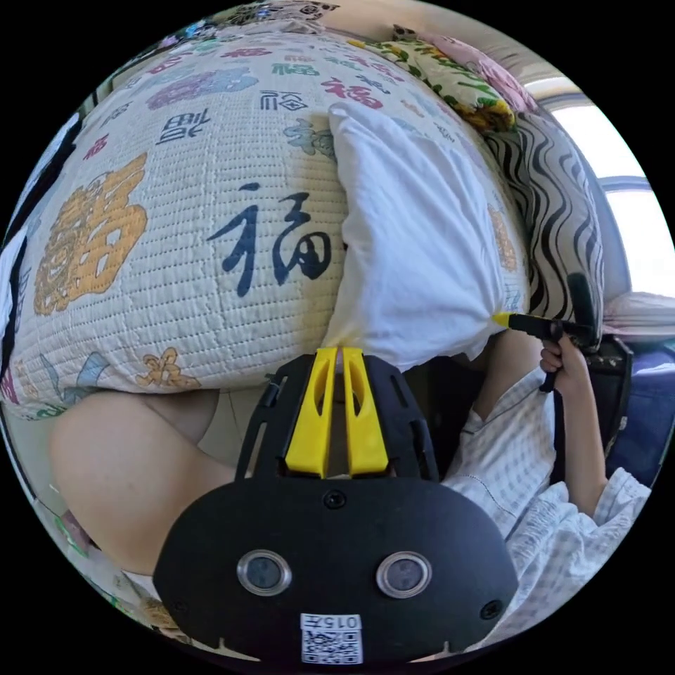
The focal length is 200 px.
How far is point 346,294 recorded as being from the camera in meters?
0.157

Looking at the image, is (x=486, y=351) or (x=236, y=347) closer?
(x=236, y=347)

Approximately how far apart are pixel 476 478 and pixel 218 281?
1.050 ft

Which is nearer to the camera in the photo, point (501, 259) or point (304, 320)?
point (304, 320)

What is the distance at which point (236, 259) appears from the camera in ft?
0.421

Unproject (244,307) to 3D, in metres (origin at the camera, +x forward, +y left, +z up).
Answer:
(0.138, 0.073, 0.028)

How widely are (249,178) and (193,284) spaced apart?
107 mm

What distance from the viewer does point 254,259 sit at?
0.439 ft

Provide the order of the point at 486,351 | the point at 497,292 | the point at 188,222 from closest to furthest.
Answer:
1. the point at 188,222
2. the point at 497,292
3. the point at 486,351

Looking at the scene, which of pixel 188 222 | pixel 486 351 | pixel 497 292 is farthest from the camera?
pixel 486 351

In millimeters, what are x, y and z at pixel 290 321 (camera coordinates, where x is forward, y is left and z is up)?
(157, 40, 19)

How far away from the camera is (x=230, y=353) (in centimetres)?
14.4

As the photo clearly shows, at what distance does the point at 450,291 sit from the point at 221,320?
0.741 ft

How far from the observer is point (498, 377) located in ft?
1.066

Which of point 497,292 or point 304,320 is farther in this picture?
point 497,292

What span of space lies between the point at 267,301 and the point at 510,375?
430 mm

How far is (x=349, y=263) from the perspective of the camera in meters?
0.154

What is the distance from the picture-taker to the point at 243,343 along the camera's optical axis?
0.146m

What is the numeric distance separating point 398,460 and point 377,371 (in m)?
0.048

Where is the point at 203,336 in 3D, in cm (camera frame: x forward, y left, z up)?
(12.8, 10.4, 0.6)

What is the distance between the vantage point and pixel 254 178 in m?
0.129

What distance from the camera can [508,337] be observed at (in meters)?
0.357

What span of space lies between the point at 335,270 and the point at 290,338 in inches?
2.72
